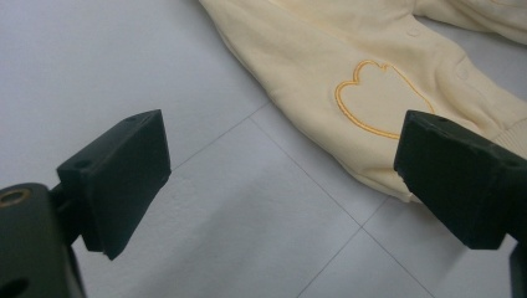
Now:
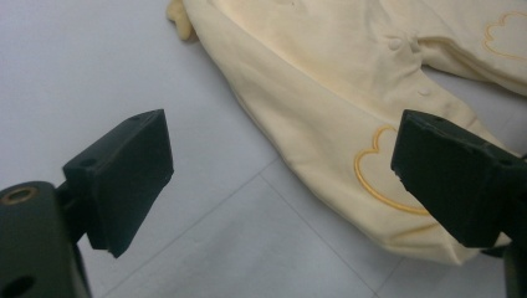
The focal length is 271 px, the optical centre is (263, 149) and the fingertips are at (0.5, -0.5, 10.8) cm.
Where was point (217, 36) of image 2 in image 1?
out of view
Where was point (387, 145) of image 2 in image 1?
[367, 79]
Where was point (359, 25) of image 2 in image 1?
out of view
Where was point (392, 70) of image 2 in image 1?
[381, 12]
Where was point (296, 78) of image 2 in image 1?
[280, 15]
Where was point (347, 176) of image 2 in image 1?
[328, 105]
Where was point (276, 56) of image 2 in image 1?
out of view
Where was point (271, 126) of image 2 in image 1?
[255, 62]
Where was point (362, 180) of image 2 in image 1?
[342, 107]
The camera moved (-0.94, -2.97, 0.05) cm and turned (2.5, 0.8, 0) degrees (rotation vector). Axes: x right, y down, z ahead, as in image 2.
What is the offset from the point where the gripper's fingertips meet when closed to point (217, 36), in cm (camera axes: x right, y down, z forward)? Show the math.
Same point in image 1: out of view, so can't triangulate
Depth by eye ≈ 19.1 cm
Right of the camera = (x - centre x) · depth / focal length = (217 - 263) · 19.1 / 271 = -3.2 cm
Down from the camera = (y - centre y) · depth / focal length = (36 - 149) · 19.1 / 271 = -8.0 cm
From the fingertips = (right, down, depth) - fingertips = (-3.2, -8.0, 19.1) - (0.5, -0.5, 10.8) = (-3.7, -7.5, 8.3) cm
Would the fingertips close on that exact spot? no
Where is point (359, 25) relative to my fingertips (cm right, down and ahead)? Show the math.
Same point in image 1: out of view, so can't triangulate
Depth by eye ≈ 20.9 cm
Right of the camera ≈ 7.5 cm
Down from the camera ≈ -9.7 cm
From the fingertips = (right, down, depth) - fingertips = (7.5, -9.7, 20.9) - (0.5, -0.5, 10.8) = (7.0, -9.2, 10.1) cm
Would the fingertips close on that exact spot? no
